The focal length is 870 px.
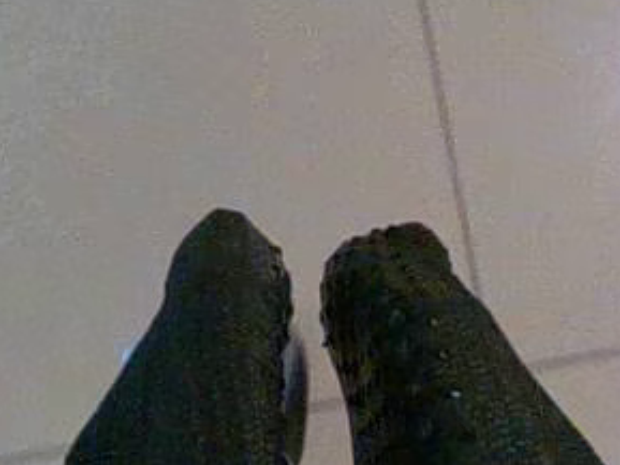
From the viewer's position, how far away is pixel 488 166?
64.6 centimetres

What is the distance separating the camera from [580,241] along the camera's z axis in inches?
25.57

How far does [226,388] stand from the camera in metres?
0.066

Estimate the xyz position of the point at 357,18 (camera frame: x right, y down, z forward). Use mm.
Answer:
(34, -162, 646)

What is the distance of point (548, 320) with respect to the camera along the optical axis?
0.644 metres

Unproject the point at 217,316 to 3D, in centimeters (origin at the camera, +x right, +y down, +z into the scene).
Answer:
(-0.8, 0.7, 7.5)

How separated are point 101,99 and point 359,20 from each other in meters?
0.202

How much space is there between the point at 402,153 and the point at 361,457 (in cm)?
56.7

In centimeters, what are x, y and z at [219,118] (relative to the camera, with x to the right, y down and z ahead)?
(-6.8, -8.5, 63.3)

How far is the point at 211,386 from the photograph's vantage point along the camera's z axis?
66 mm

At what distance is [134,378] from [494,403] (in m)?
0.029

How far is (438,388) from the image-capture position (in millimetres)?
71

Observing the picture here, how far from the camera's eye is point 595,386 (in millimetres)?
644

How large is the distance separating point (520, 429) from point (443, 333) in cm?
1.1

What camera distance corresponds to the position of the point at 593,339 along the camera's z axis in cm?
64.9

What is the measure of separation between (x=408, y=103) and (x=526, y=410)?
0.589 metres

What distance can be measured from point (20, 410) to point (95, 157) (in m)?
0.191

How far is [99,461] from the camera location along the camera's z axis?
0.064 m
